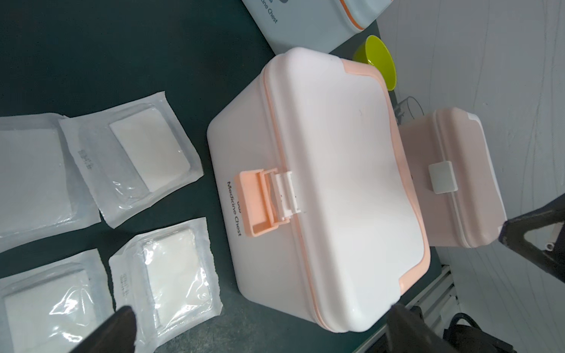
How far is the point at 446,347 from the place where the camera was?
77 mm

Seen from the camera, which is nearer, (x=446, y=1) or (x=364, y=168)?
(x=364, y=168)

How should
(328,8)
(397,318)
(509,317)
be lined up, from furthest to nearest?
1. (509,317)
2. (328,8)
3. (397,318)

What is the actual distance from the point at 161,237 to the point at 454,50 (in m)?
0.718

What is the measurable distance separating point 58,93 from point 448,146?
0.506m

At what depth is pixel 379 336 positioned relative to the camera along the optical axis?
1.460ft

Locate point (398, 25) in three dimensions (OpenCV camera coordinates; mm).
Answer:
(299, -371, 705)

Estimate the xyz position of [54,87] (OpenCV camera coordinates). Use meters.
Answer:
(-0.204, -0.075, 0.211)

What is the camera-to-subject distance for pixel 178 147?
27.4cm

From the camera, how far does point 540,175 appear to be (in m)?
0.547

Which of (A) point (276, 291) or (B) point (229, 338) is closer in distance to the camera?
(A) point (276, 291)

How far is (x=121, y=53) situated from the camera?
0.256m

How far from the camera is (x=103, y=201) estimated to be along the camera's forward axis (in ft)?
0.712

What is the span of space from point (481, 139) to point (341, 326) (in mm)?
465

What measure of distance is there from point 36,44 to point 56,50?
0.047ft

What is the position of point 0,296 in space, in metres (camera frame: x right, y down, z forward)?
(-0.202, 0.081, 0.163)

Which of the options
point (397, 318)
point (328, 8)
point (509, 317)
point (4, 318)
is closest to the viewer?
point (397, 318)

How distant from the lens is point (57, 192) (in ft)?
0.643

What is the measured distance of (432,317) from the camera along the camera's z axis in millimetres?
567

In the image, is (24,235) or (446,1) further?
(446,1)

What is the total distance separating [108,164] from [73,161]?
0.027 metres

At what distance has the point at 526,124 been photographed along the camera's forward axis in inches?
21.85

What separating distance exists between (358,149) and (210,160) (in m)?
0.169
